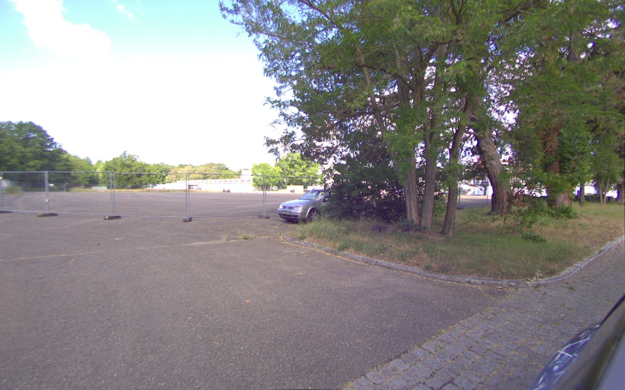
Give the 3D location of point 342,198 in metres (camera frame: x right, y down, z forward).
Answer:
(1.19, 0.24, 11.19)

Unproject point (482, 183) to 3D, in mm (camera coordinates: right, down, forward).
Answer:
(11717, -507, 21694)

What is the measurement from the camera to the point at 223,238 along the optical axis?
9.62 meters

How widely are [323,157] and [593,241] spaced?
12096 millimetres

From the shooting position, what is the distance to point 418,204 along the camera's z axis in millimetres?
10616

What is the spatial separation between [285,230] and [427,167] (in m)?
14.3

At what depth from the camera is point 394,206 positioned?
1044cm

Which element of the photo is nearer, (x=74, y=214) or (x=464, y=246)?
(x=464, y=246)

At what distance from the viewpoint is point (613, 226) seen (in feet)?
40.2

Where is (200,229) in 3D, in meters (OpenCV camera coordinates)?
(-3.69, 1.26, 11.06)

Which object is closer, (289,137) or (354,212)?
(289,137)

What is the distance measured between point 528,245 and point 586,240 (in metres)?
3.59

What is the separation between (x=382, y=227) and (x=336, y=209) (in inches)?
81.9

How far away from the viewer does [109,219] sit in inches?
540

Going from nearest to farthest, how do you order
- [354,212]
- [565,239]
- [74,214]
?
[565,239] → [354,212] → [74,214]

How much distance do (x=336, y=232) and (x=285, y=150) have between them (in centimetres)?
412

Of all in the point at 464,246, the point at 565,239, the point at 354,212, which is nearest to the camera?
the point at 464,246

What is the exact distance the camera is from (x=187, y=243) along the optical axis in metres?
8.64

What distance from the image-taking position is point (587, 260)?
6951mm

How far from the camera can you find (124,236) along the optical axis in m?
9.32

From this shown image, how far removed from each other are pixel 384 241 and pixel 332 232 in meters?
1.33

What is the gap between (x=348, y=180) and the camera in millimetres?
9524

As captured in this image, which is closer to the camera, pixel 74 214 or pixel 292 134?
pixel 292 134
